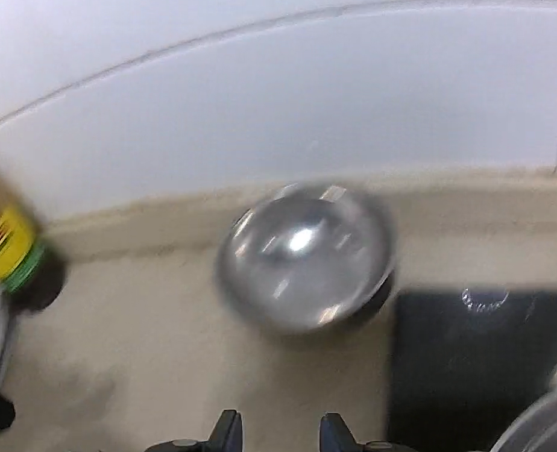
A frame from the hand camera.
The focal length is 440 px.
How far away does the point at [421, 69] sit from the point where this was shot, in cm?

approx. 25.9 cm

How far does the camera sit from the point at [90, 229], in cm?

approx. 39.3 cm

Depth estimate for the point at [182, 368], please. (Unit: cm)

approx. 29.8 cm

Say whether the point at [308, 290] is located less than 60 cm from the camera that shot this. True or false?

true

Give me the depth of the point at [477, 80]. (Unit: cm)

approx. 25.5 cm

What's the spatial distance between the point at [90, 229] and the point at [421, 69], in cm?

approx. 31.2 cm

